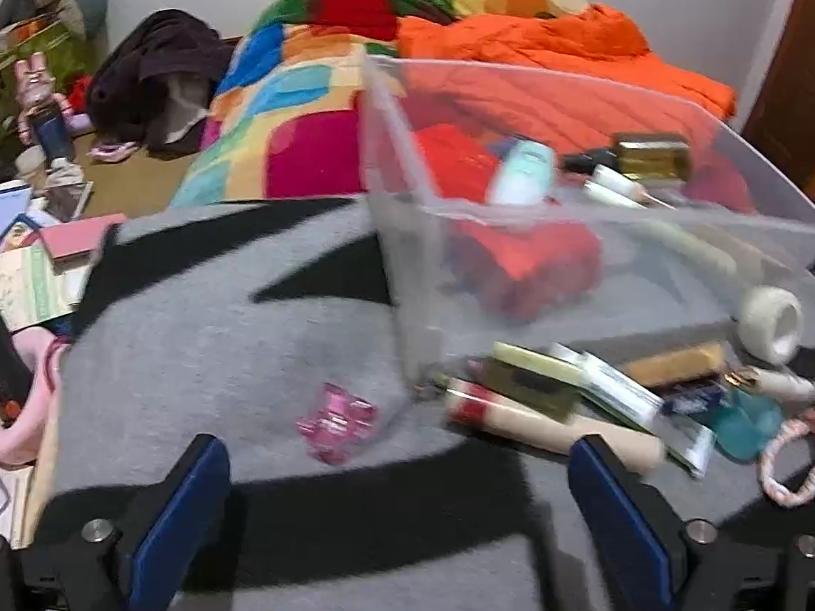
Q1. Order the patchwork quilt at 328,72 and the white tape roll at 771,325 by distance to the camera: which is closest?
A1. white tape roll

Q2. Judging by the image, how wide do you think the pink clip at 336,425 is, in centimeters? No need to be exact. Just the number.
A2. 2

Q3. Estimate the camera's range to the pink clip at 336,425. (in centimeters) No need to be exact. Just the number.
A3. 15

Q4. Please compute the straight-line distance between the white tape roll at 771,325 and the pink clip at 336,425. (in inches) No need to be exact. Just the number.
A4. 8

